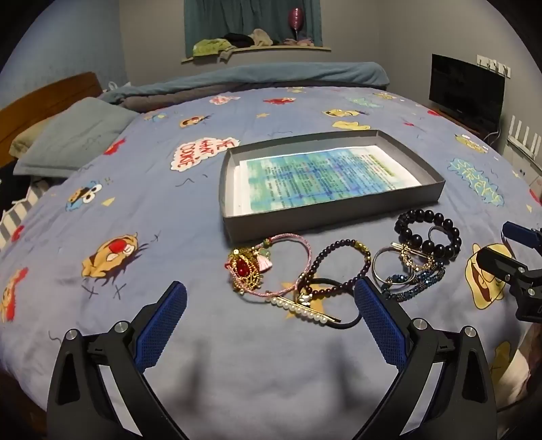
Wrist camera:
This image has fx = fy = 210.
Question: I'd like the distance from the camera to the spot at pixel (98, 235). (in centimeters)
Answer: That's 25.1 centimeters.

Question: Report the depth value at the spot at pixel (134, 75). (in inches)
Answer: The camera is 58.8 inches from the spot at pixel (134, 75).

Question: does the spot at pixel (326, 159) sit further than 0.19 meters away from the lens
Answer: Yep.

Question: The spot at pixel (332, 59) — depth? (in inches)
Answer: Estimated at 68.9 inches.

